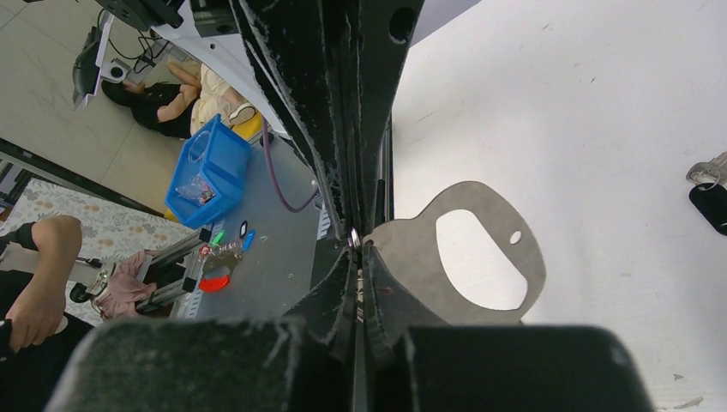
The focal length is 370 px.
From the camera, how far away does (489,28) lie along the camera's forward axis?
57.3 cm

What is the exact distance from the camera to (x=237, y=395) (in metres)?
0.03

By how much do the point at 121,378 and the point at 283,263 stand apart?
2.010ft

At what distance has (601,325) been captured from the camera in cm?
29.7

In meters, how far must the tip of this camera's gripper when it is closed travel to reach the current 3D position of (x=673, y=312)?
0.27

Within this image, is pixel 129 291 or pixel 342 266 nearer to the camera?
pixel 342 266

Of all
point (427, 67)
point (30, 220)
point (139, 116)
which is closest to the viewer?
point (427, 67)

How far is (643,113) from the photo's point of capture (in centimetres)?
35.7

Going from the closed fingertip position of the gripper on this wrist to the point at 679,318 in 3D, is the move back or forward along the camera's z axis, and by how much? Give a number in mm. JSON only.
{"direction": "forward", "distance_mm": 120}

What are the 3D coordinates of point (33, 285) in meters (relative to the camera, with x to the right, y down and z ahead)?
(-0.685, 0.158, 0.761)

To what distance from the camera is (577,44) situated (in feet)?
1.48

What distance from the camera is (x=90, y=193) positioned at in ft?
7.39

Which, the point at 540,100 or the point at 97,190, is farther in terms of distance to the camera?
the point at 97,190

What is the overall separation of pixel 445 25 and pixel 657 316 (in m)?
0.56

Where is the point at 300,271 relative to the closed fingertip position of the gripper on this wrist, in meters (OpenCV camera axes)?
(-0.099, 0.081, 0.437)

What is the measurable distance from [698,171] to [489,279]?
196 mm

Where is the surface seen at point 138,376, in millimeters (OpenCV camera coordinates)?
(-19, 14, 30)

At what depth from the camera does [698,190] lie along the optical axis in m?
0.30

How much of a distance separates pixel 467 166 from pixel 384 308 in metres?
0.41

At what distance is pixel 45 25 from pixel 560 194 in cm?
311.9

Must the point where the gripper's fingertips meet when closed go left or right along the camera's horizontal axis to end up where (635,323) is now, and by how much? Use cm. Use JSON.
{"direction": "right", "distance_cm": 21.2}

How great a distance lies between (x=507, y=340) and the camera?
0.106ft

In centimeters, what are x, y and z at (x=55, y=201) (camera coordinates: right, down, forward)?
(-176.1, -4.5, 209.0)

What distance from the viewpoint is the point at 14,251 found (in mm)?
804

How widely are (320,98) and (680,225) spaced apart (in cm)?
33.1

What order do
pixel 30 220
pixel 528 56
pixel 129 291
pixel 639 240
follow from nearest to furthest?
pixel 639 240, pixel 528 56, pixel 129 291, pixel 30 220

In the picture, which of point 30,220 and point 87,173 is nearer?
point 30,220
